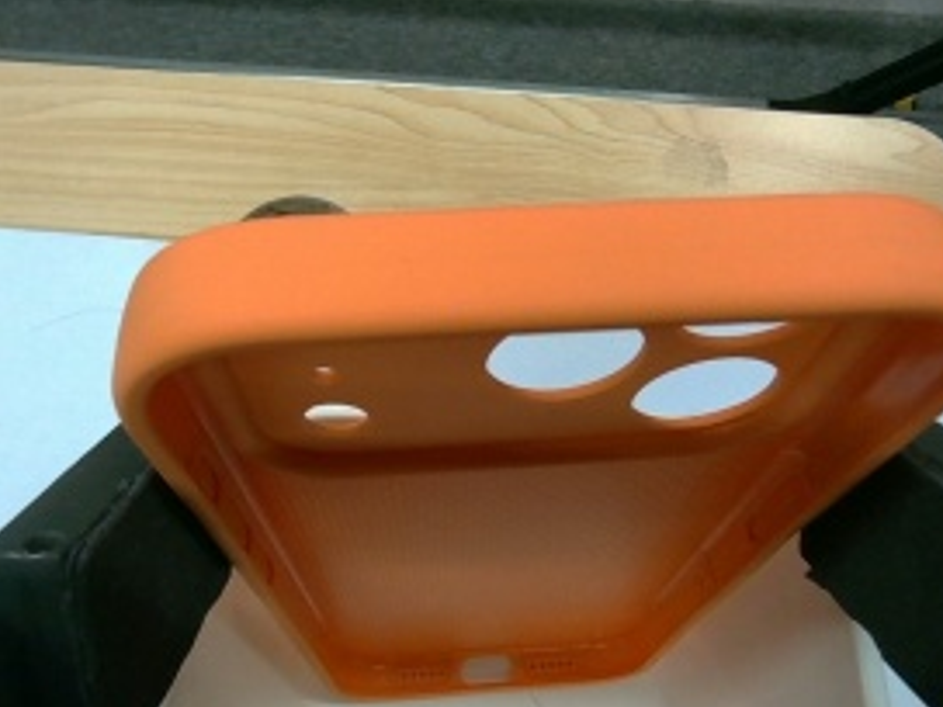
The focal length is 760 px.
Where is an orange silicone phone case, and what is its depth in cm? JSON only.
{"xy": [483, 525], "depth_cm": 9.6}
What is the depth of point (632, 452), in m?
0.081
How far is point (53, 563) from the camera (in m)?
0.061
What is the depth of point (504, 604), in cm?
14.1
